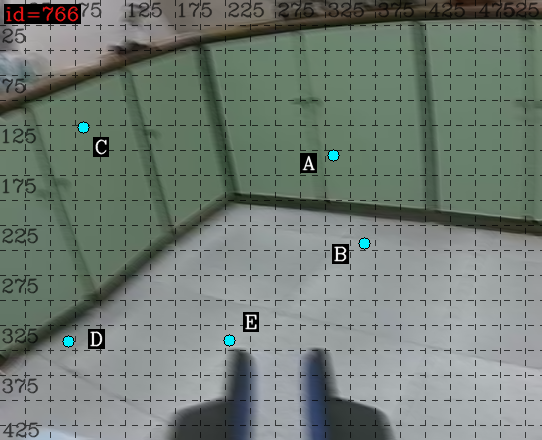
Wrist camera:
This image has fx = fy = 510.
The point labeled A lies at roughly 195 centimeters from the camera.
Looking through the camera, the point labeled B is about 180 centimeters away.
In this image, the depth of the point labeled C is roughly 160 centimeters.
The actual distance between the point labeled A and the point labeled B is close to 38 centimeters.
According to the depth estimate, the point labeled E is 142 centimeters from the camera.
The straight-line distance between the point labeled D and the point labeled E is 57 centimeters.
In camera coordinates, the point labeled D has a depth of 155 centimeters.
